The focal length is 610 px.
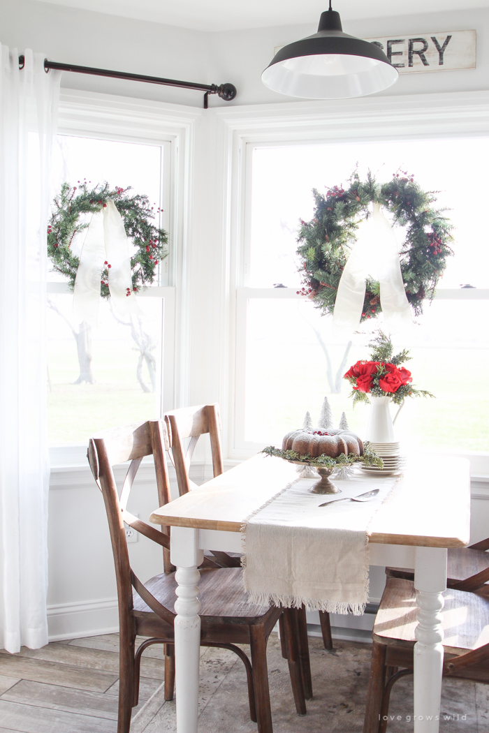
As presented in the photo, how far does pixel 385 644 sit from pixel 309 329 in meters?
1.55

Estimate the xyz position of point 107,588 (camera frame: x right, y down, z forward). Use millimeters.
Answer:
(-616, 996, 2750)

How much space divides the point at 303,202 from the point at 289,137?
316mm

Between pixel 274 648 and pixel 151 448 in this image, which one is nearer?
pixel 151 448

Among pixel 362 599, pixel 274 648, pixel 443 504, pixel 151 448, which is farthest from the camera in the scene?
pixel 274 648

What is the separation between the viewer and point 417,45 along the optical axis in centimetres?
265

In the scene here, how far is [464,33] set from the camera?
102 inches

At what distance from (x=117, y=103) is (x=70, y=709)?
2426mm

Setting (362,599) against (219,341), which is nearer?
(362,599)

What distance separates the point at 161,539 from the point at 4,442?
951 mm

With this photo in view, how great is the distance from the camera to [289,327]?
9.51ft

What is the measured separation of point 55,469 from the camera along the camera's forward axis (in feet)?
8.73

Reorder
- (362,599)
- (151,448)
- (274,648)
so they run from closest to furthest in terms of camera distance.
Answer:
(362,599), (151,448), (274,648)

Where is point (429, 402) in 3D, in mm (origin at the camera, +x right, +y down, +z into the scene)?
(843, 163, 2783)

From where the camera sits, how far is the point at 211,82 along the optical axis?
284 centimetres

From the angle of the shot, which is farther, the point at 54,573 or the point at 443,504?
the point at 54,573

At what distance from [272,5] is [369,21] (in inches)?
17.2

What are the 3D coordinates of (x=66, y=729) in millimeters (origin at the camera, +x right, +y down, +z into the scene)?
(-587, 1193, 2014)

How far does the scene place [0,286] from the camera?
8.16 ft

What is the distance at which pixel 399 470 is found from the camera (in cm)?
217

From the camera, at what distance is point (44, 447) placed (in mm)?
2537

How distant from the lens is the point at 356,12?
8.75 feet

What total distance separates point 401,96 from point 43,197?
1.59 metres
